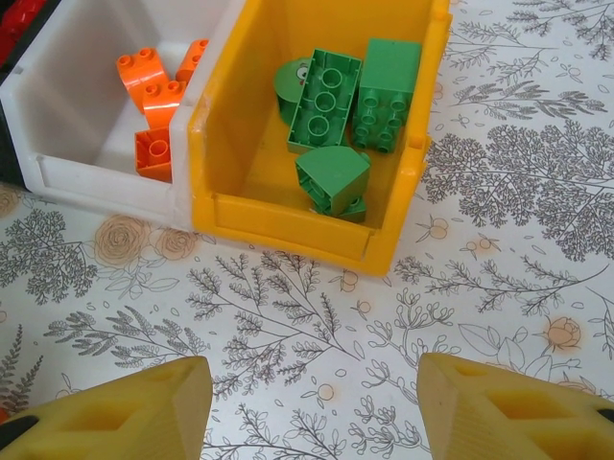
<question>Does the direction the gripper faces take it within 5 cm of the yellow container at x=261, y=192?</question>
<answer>Yes.</answer>
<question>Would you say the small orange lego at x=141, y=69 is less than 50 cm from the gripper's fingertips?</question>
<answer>Yes.</answer>
